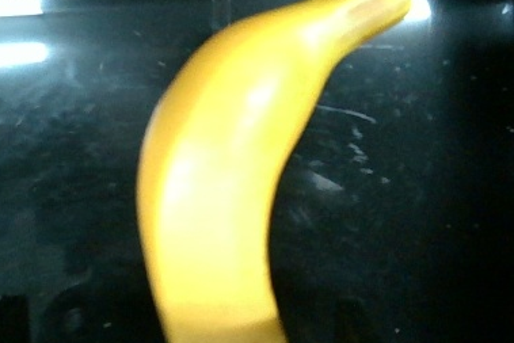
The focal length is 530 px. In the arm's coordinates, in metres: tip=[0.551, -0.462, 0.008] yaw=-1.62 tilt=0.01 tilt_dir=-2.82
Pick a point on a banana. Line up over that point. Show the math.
Banana: at (229, 121)
Where the gripper would land: (181, 326)
Error right in the image ~ 0.016 m
Error up in the image ~ 0.067 m
Image right, in the arm's axes = (cos(yaw), sin(yaw)) = (cos(-1.62), sin(-1.62)) = (-0.049, -0.999)
Image up, in the arm's axes = (-sin(yaw), cos(yaw)) = (0.999, -0.049)
Move = error right * image right + error up * image up = 0.016 * (-0.049, -0.999) + 0.067 * (0.999, -0.049) = (0.066, -0.019) m
New position = tip + move = (0.551, -0.462) + (0.066, -0.019) = (0.617, -0.481) m
Length of the move = sqrt(0.066**2 + (-0.019)**2) = 0.069 m
Lined up to begin with (within 0.02 m)? 0.069 >= 0.02, so no
